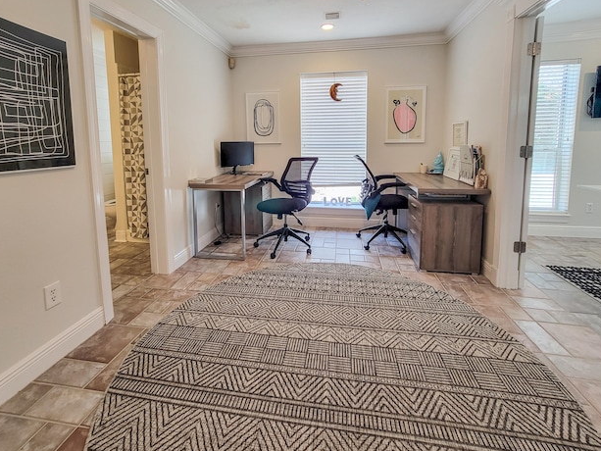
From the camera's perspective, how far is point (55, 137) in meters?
1.99

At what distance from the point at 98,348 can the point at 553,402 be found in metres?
2.43

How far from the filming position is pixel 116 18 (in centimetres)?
259

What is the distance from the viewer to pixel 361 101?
16.2 ft

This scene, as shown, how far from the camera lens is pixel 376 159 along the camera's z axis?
4975 mm

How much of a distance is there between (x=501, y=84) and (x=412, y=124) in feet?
6.10

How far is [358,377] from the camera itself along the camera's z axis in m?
1.87

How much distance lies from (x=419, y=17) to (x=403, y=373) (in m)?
3.66

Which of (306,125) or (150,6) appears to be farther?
(306,125)

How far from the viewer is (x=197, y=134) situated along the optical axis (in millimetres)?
4037

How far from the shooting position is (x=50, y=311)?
2039mm

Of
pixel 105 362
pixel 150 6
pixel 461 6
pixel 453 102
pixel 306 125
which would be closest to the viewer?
pixel 105 362

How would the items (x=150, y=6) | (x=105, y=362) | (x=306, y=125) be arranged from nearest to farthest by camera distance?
(x=105, y=362) < (x=150, y=6) < (x=306, y=125)

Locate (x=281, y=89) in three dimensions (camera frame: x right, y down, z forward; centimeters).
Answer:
(-25, -185, 501)

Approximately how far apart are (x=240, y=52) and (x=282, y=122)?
1.07 meters

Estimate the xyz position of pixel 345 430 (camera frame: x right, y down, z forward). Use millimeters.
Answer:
(188, 853, 1521)

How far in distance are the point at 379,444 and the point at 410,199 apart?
2.84 metres

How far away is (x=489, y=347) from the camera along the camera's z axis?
7.07 ft

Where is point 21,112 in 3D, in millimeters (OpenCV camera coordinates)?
(-1354, -549, 1780)

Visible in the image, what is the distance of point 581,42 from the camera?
4.24 m

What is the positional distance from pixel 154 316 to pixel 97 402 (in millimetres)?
903

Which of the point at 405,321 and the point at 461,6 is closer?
the point at 405,321

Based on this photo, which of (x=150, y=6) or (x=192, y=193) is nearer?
(x=150, y=6)
